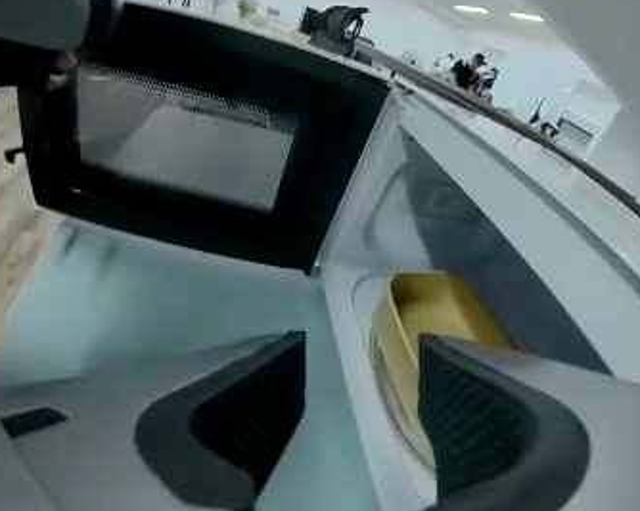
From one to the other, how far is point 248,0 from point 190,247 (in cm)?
197.1

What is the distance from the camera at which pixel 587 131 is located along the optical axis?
10.420 ft

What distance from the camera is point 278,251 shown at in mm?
339

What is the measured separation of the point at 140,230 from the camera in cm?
30.8

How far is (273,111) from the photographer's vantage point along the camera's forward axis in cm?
22.7

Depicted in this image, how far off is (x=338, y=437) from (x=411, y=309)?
0.473ft

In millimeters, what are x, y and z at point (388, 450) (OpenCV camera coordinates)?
(53, 174, 236)

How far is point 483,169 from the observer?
0.122 meters

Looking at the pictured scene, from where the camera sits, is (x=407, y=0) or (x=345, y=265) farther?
(x=407, y=0)

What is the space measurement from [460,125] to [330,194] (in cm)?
15.8

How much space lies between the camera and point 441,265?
0.383 meters

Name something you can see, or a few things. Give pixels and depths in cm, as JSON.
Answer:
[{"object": "door", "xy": [190, 142], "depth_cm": 25.4}, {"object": "yellow container", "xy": [449, 314], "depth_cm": 30.7}]

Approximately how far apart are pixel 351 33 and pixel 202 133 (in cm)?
100.1

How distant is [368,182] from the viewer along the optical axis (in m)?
0.260

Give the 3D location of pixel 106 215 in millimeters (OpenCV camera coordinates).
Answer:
(-239, -34, 294)

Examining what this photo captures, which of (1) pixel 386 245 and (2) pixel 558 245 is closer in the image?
(2) pixel 558 245

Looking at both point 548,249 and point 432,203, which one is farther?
point 432,203

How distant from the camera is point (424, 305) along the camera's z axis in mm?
309
